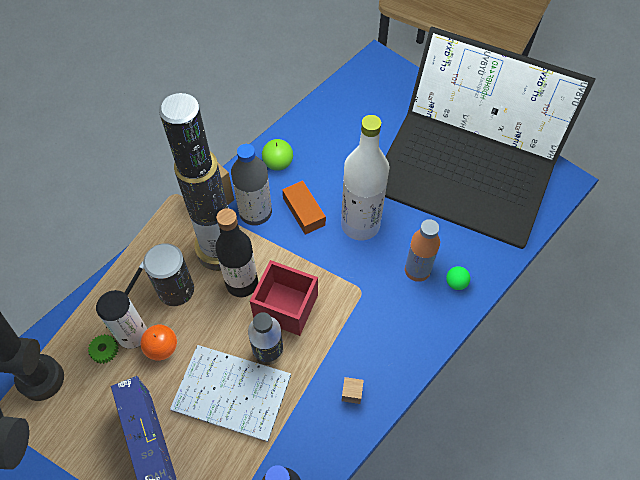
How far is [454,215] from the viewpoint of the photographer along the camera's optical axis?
1259 mm

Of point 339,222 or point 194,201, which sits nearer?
point 194,201

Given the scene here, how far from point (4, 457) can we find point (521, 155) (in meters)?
1.06

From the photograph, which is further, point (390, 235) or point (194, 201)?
point (390, 235)

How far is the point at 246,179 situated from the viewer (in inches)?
44.77

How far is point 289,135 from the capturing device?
4.493ft

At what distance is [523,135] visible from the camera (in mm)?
1307

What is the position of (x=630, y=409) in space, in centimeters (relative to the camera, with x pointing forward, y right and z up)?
(177.9, 84.4, -46.1)

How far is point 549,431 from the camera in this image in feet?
5.74

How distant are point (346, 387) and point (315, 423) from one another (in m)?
0.08

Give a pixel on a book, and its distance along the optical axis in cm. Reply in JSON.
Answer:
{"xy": [231, 393], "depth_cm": 109.0}

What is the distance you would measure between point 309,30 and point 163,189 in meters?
0.86

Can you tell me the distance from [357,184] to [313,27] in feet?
5.19

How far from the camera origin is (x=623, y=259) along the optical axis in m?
2.01

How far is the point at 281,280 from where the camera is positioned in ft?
3.87

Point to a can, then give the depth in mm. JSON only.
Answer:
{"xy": [169, 274], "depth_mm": 1075}

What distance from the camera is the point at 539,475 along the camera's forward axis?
5.560 ft

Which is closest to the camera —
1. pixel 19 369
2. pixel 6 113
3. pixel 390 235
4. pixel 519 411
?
pixel 19 369

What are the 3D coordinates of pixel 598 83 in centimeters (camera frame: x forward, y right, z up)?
(235.8, 100.4, 56.4)
